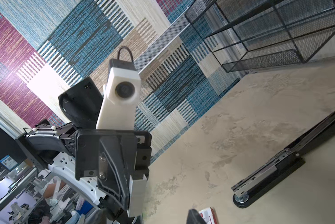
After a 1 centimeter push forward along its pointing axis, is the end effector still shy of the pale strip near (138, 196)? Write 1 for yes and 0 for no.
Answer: 1
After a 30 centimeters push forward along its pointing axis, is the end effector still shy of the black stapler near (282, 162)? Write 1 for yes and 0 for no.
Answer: 0
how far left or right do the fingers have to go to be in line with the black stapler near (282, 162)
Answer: Maybe 27.4 centimeters right.
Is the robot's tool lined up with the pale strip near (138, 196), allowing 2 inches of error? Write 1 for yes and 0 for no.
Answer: 1
